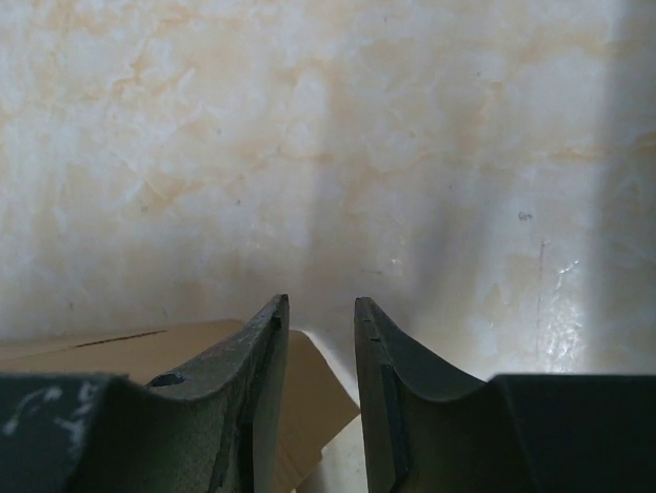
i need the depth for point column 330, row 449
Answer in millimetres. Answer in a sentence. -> The camera sees point column 330, row 449 at a depth of 277 millimetres.
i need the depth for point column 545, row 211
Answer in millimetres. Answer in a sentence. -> The camera sees point column 545, row 211 at a depth of 219 millimetres.
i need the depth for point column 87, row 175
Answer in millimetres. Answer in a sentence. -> The camera sees point column 87, row 175 at a depth of 339 millimetres.
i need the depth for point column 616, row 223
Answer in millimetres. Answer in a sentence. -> The camera sees point column 616, row 223 at a depth of 207 millimetres.
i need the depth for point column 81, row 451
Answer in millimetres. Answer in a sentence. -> The camera sees point column 81, row 451 at a depth of 30 millimetres.
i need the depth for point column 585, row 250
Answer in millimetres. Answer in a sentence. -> The camera sees point column 585, row 250 at a depth of 213 millimetres.
